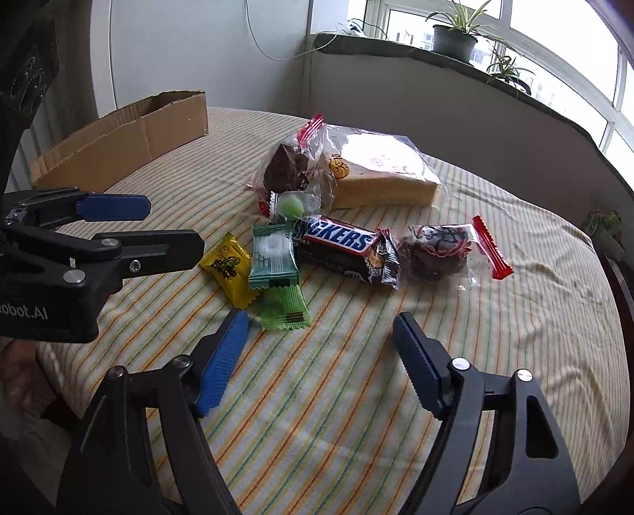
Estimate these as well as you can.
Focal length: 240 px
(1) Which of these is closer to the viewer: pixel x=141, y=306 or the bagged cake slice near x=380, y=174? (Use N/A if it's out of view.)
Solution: pixel x=141, y=306
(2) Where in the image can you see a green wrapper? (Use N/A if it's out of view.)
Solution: x=287, y=309
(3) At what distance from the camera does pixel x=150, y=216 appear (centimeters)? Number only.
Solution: 16.5
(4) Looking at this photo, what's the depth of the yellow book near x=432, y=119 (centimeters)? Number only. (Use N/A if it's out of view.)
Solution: N/A
